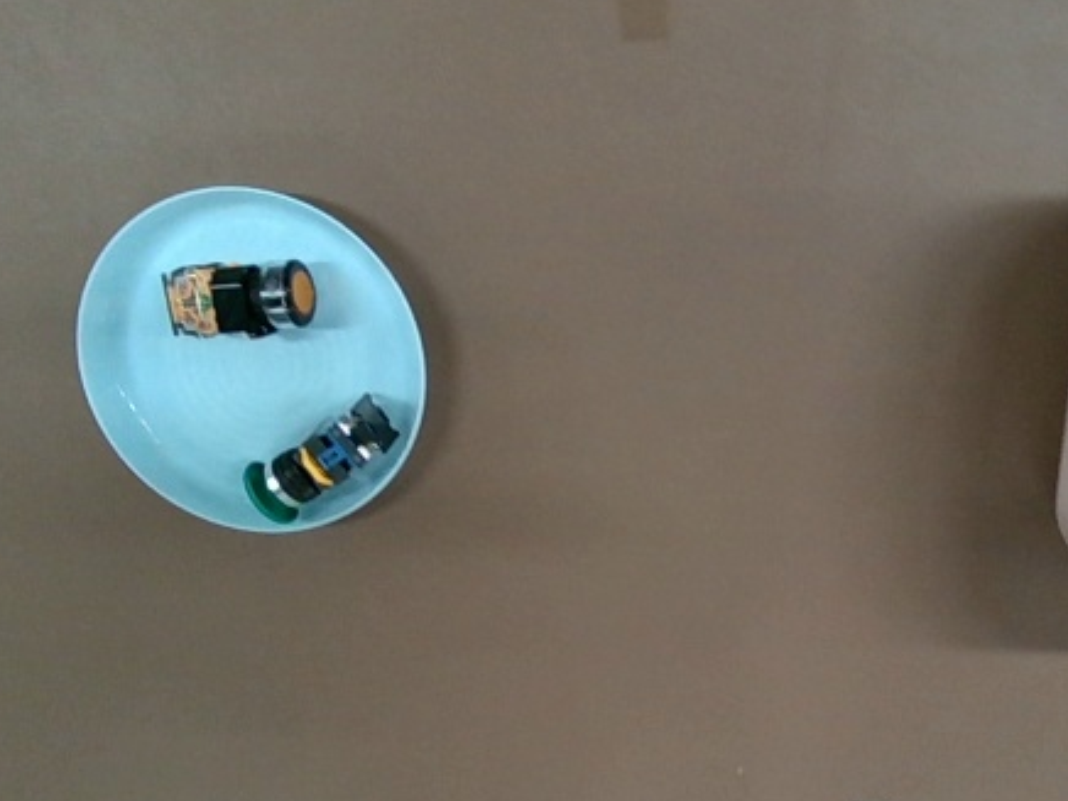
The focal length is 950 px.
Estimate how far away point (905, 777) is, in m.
0.584
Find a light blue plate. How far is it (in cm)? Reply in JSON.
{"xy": [189, 410], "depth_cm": 52.3}
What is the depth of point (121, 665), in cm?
57.4
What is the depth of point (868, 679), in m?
0.565
